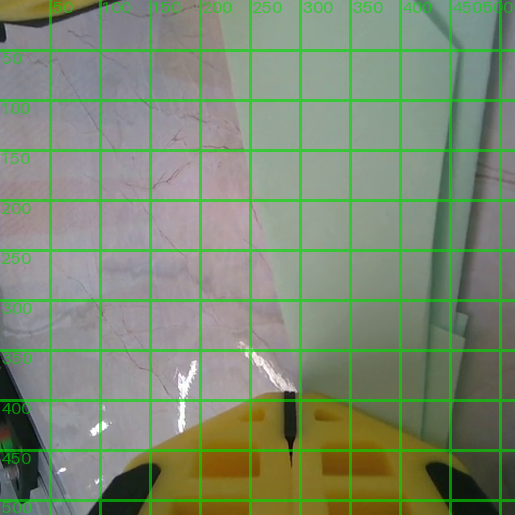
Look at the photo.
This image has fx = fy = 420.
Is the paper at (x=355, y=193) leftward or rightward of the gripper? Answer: right
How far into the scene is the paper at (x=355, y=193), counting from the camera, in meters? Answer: 0.075
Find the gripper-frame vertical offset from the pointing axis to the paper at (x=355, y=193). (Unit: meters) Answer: up by 0.050
